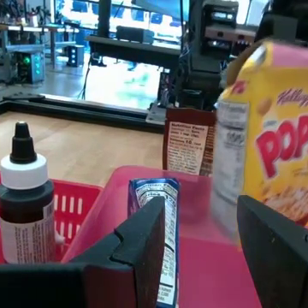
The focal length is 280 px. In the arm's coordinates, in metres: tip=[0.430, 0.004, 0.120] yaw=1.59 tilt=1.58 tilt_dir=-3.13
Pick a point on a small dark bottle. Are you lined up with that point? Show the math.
Small dark bottle: at (25, 205)
Going straight down, the gripper lands at: (181, 298)
Gap right in the image ~ -0.099 m
Gap up in the image ~ 0.056 m
Image right, in the arm's axes = (cos(yaw), sin(yaw)) = (cos(1.59), sin(1.59)) = (-0.019, 1.000)
Image up, in the arm's axes = (-sin(yaw), cos(yaw)) = (-1.000, -0.019)
Move = gap right * image right + gap up * image up = -0.099 * (-0.019, 1.000) + 0.056 * (-1.000, -0.019) = (-0.054, -0.100) m
New position = tip + move = (0.430, 0.004) + (-0.054, -0.100) = (0.376, -0.096) m
Distance to move = sqrt((-0.054)**2 + (-0.100)**2) = 0.114 m
Lined up (within 0.02 m)? 0.114 >= 0.02, so no
